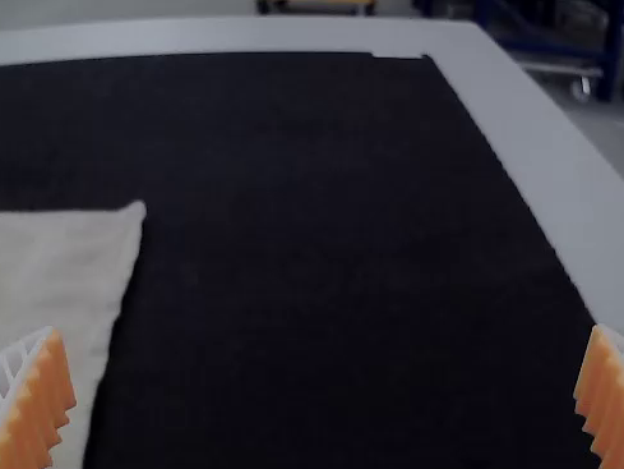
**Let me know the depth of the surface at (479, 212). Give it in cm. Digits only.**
54.6

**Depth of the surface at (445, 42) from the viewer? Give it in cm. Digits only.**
99.9

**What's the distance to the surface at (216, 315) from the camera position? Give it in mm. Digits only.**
424

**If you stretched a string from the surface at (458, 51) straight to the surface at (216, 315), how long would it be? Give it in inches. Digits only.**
26.6

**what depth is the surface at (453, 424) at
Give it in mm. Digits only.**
347

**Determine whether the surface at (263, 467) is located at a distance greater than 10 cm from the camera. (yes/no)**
Yes

